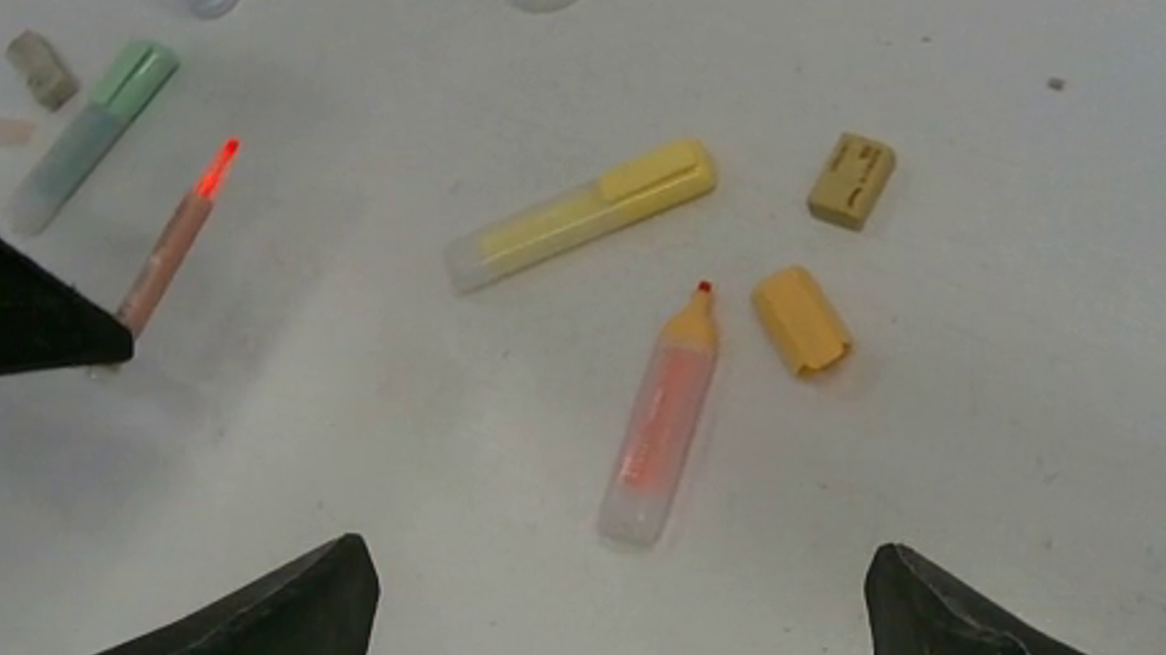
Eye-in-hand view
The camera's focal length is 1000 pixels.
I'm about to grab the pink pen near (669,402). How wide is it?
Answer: 2.4cm
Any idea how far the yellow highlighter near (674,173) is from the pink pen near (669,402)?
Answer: 9.6cm
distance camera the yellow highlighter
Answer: 39.5cm
